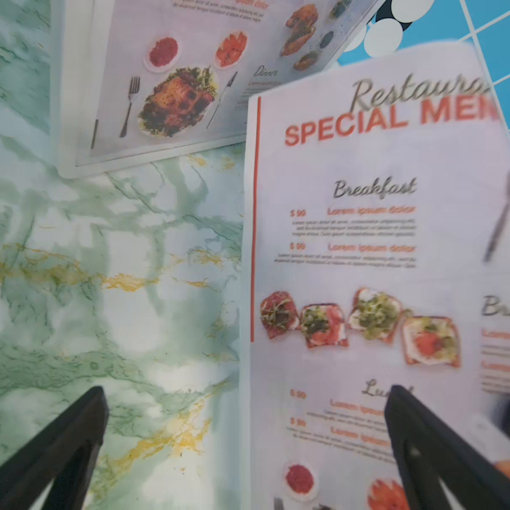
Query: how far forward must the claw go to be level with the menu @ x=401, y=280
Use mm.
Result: 68 mm
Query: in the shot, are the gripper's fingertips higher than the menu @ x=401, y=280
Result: no
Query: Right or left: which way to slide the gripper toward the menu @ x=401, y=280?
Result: right
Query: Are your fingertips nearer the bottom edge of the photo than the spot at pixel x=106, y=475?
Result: no
